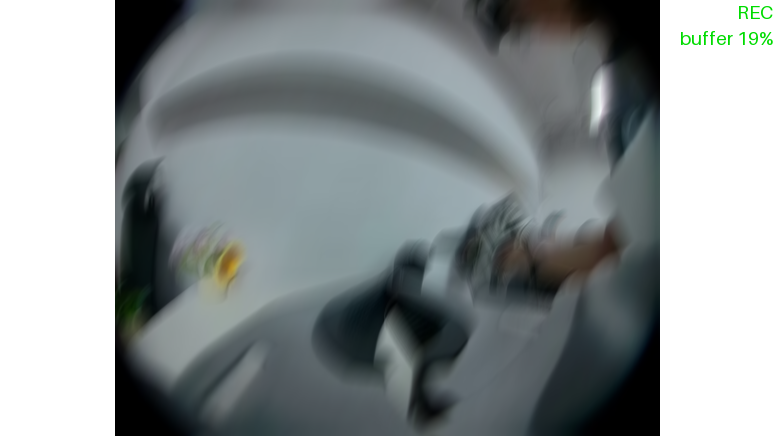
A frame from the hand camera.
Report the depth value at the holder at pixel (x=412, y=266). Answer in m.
0.42 metres
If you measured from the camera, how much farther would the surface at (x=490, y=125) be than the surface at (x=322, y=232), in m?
0.13 metres
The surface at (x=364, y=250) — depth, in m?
0.47 metres
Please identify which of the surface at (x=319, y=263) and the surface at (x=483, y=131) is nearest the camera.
the surface at (x=319, y=263)
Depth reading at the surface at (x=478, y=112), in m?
0.49 metres
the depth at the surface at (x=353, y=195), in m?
0.45 metres
